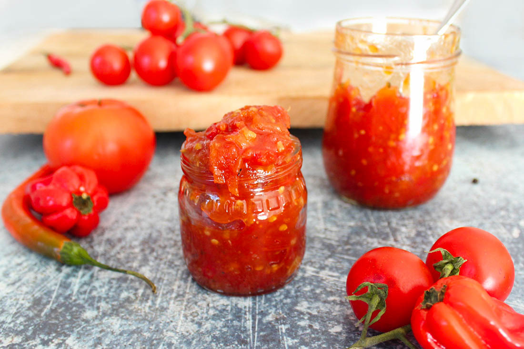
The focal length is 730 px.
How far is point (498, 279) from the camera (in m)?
0.354
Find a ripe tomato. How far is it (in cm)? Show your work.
Pixel: (101, 141)
Opposite edges: (47, 126), (152, 155)
Apparent span = √((152 - 47)² + (155 - 126)²) = 109 px
Physical span ≈ 6.9 cm
Depth = focal length × physical span / apparent span = 730 × 6.9 / 109 = 46.2 cm
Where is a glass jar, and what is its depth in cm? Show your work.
Pixel: (391, 110)
Opposite edges: (382, 208), (399, 19)
Apparent span = √((399 - 382)² + (208 - 19)²) = 190 px
Physical span ≈ 11.3 cm
Depth = focal length × physical span / apparent span = 730 × 11.3 / 190 = 43.4 cm
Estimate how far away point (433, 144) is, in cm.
43.8
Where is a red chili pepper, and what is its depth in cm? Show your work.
Pixel: (69, 200)
Opposite edges: (28, 193), (106, 206)
Apparent span = √((106 - 28)² + (206 - 193)²) = 79 px
Physical span ≈ 4.7 cm
Depth = focal length × physical span / apparent span = 730 × 4.7 / 79 = 43.4 cm
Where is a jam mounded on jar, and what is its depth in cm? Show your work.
Pixel: (243, 202)
Opposite edges: (240, 294), (246, 107)
Apparent span = √((246 - 240)² + (294 - 107)²) = 187 px
Physical span ≈ 9.5 cm
Depth = focal length × physical span / apparent span = 730 × 9.5 / 187 = 37.1 cm
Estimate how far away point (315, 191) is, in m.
0.491
